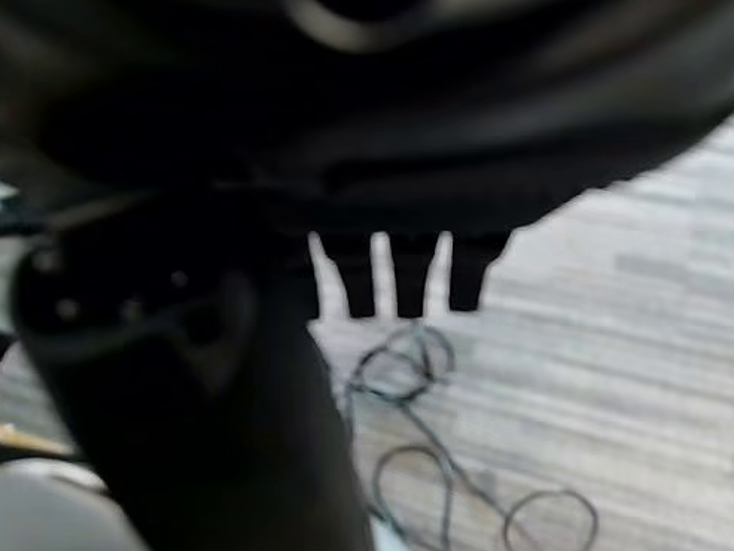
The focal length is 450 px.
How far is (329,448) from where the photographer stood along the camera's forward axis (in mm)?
92

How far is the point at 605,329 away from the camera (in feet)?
1.81

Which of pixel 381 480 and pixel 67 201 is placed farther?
pixel 381 480

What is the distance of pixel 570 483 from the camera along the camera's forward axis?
1.583 ft

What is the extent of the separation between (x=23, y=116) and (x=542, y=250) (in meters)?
0.63

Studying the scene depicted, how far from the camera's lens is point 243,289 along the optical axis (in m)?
0.08

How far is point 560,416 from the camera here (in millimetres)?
517

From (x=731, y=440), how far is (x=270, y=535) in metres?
0.59

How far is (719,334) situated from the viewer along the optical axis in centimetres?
52.1

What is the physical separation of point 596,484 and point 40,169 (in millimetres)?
572

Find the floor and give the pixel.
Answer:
(678, 392)

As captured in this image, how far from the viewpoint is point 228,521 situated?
0.290 feet

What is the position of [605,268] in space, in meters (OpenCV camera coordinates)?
(0.326, -0.011, 0.589)

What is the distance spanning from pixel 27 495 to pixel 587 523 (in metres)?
0.51

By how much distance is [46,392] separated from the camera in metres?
0.08

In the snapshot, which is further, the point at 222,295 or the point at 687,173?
the point at 687,173

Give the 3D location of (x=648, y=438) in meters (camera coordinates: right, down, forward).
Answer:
(0.331, 0.191, 0.486)

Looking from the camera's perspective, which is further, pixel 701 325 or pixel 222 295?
pixel 701 325
